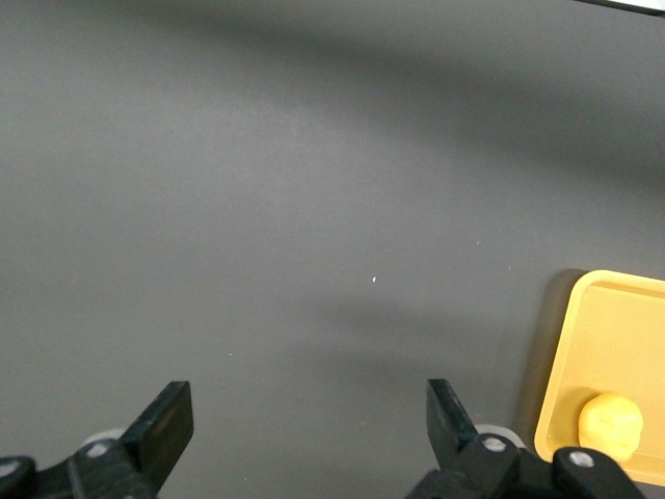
Between the potato at (611, 425) and the tray at (613, 321), the distance is thirteen centimetres.
Point (638, 259) and point (603, 218) are seven centimetres apart.
The potato at (611, 425) is at a depth of forty-nine centimetres.
The 3D distance between point (456, 298) and point (135, 362) comes to forty-four centimetres.
Between point (214, 59) and point (270, 22), the distance is eight centimetres.
The camera is separated from the tray at (613, 321) by fifty-three centimetres.
